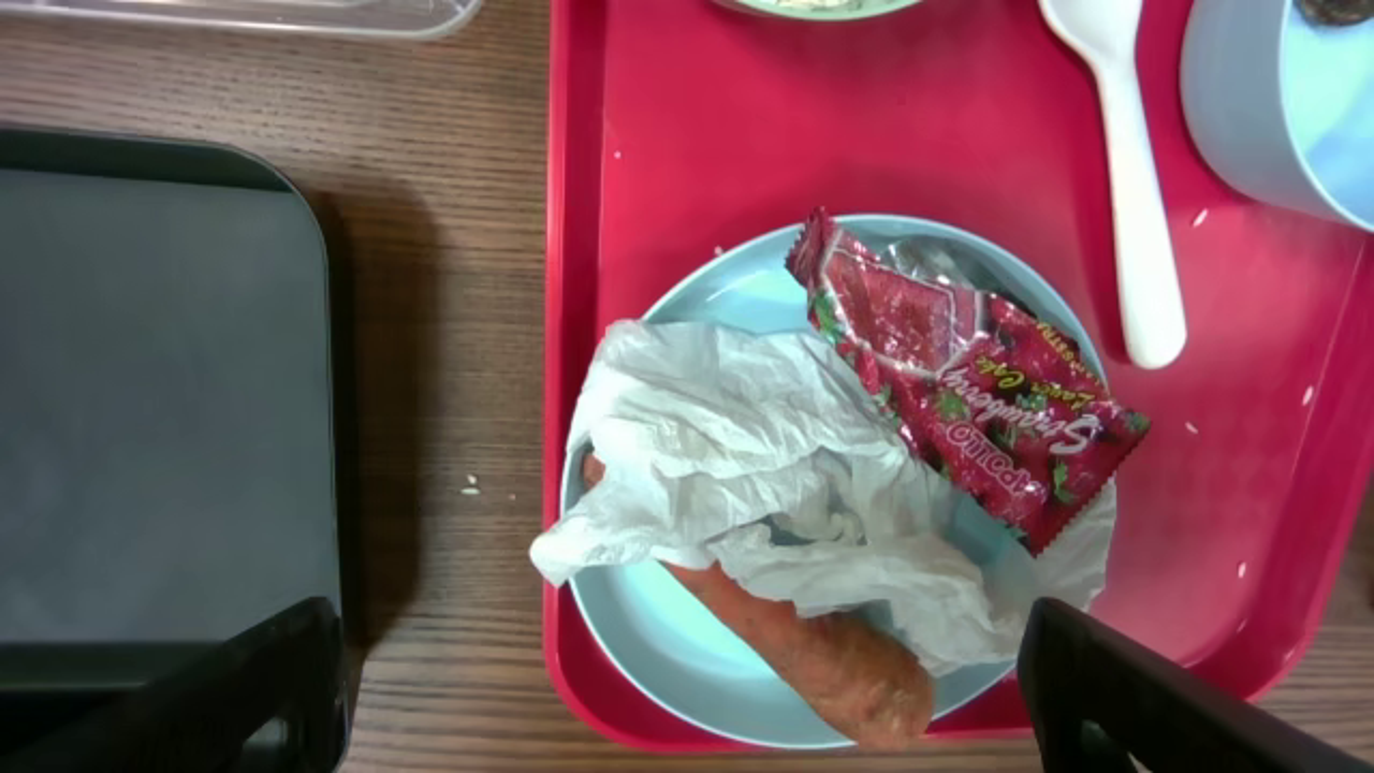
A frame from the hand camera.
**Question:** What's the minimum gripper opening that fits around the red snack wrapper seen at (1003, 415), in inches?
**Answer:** About 2.0 inches.

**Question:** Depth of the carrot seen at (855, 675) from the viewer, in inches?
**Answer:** About 8.7 inches.

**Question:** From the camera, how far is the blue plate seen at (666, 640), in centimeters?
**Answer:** About 24.4 centimeters.

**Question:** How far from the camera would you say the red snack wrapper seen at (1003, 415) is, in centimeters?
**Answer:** About 22.3 centimeters.

